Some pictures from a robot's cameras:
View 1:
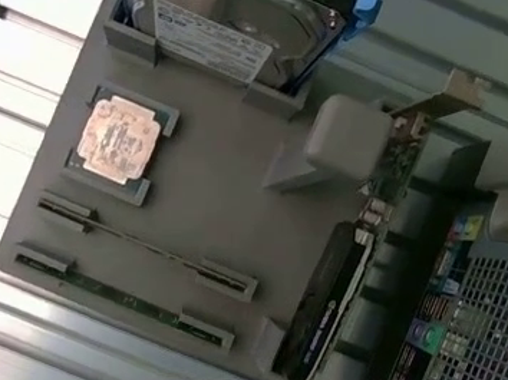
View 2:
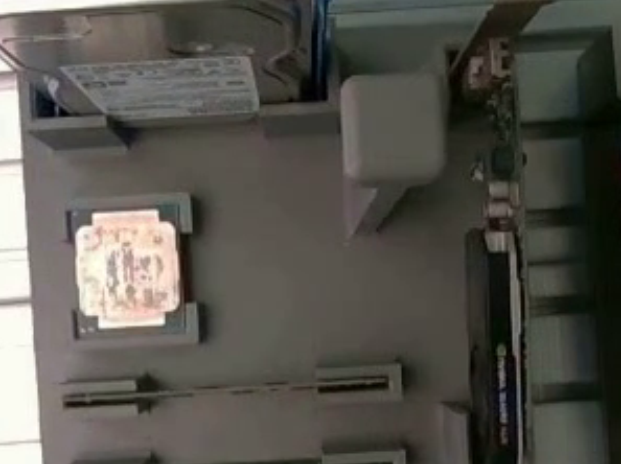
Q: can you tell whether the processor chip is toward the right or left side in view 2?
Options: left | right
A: left
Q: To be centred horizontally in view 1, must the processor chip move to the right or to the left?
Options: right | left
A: right
